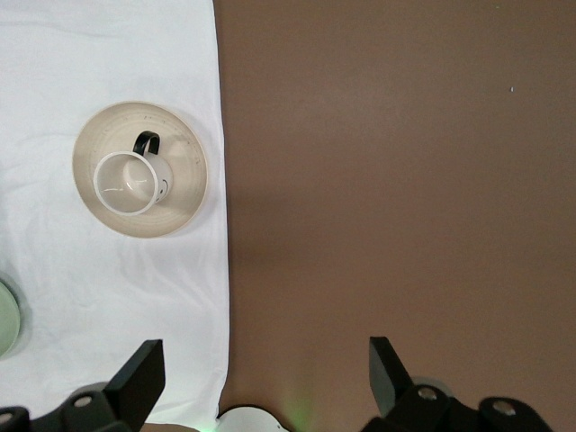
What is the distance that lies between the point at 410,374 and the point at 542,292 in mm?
288

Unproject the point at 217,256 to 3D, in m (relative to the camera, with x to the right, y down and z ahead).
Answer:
(-0.131, 0.071, 0.627)

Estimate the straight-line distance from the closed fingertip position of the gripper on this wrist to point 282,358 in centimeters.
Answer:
55.5

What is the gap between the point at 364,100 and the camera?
573 mm

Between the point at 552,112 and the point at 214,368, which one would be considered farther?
the point at 214,368

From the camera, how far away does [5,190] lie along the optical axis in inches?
23.82

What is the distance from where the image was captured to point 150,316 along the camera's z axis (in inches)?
25.67

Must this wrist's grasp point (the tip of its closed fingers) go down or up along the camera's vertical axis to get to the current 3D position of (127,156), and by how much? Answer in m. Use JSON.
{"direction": "up", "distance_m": 0.153}

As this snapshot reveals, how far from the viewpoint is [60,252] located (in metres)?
0.63

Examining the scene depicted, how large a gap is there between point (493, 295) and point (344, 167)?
0.37 m

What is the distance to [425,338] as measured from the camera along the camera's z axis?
2.171 ft

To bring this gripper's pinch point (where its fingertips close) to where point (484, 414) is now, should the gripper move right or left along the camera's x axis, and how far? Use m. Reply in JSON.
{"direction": "right", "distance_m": 0.064}

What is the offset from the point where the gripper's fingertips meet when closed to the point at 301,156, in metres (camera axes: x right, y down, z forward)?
(0.029, -0.164, 0.429)

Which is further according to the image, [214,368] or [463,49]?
[214,368]

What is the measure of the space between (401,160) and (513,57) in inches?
9.32

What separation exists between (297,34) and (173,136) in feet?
0.86

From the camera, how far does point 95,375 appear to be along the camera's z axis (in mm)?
682

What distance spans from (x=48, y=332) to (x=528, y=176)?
3.038 feet

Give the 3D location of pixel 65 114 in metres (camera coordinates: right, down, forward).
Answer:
(-0.378, -0.172, 0.579)

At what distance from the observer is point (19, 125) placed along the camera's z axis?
1.915 feet

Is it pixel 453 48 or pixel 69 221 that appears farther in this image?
pixel 69 221

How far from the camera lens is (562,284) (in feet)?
2.08

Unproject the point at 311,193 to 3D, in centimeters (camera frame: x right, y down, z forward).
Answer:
(3.8, -4.1, 60.6)

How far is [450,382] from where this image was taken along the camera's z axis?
68.1 centimetres

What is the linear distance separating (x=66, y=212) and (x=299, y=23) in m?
0.51
